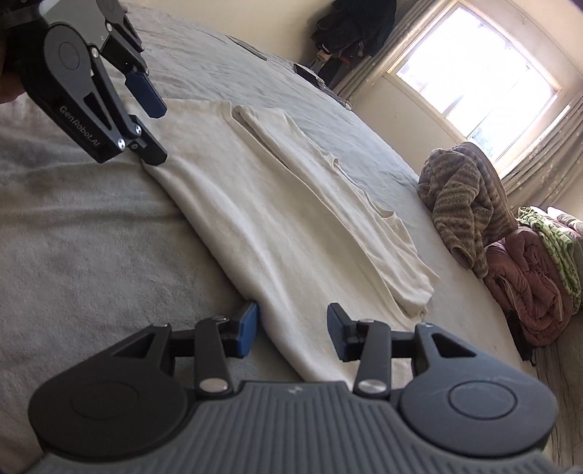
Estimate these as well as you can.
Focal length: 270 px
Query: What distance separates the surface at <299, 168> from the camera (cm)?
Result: Close to 30.8 centimetres.
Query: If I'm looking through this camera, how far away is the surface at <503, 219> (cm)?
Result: Its depth is about 81.1 centimetres.
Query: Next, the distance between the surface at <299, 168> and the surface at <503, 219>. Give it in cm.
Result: Straight line: 94.8 centimetres.
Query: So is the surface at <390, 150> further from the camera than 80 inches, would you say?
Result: no
